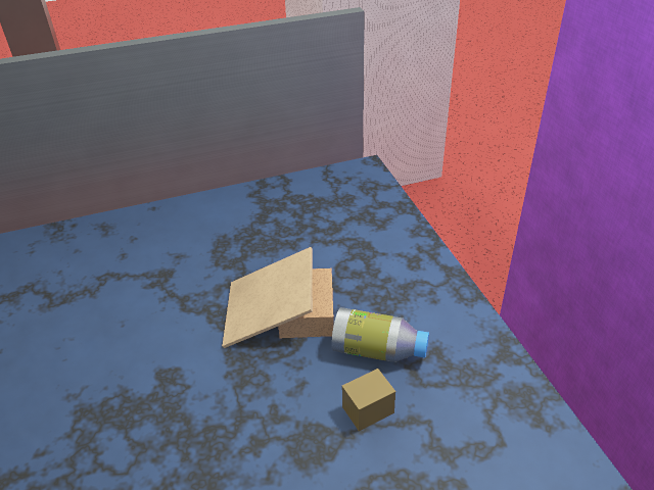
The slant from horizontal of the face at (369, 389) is 0 deg.
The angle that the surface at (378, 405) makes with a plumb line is 1 deg.
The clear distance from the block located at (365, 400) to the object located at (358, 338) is 3.1 centimeters.
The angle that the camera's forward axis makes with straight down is 50 deg.
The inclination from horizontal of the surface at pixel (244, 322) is 28 deg.
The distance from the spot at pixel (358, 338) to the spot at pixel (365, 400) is 8.5 centimeters.
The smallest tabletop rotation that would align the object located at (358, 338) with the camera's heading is 73 deg.
